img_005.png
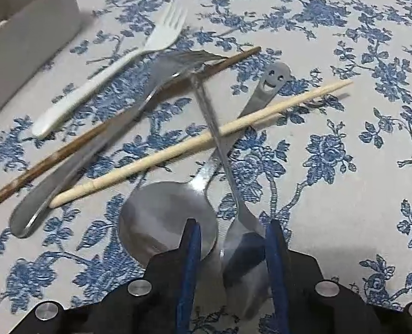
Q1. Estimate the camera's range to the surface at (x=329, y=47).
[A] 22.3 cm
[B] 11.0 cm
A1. A

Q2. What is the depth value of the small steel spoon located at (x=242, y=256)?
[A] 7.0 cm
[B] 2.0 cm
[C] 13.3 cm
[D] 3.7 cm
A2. C

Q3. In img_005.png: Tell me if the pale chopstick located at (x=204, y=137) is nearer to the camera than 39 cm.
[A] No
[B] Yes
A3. B

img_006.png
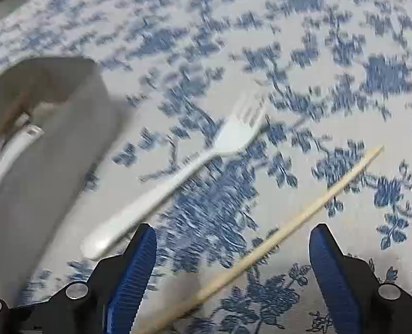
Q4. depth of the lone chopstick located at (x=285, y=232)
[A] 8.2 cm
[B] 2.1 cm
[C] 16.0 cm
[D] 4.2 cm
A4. C

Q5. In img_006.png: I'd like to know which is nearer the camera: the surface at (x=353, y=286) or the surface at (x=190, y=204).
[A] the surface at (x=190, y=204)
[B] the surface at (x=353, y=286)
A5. B

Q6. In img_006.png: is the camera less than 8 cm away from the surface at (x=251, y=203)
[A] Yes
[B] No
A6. B

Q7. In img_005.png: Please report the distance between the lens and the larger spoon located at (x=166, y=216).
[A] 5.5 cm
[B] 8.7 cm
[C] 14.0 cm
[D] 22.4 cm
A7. C

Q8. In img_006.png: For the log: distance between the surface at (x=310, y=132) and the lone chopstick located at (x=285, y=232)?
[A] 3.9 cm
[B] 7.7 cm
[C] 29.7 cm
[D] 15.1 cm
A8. B

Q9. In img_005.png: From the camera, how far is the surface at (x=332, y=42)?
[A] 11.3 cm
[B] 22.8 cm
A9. B

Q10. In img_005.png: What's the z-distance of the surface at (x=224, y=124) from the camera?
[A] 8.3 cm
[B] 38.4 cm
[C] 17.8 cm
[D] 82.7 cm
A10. C

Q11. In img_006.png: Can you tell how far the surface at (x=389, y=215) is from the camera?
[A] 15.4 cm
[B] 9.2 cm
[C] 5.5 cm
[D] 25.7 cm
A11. A

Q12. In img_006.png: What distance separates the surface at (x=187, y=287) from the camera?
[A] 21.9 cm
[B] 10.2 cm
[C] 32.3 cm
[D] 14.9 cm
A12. D

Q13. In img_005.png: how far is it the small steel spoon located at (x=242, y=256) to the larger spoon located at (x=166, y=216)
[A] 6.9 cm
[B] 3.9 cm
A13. B

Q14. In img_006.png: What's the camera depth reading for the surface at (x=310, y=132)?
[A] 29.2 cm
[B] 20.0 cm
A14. B

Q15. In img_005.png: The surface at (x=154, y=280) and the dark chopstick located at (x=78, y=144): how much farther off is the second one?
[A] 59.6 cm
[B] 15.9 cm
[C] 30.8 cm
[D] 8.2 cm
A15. D

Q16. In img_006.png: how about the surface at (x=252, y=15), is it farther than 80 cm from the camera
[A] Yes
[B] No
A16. B

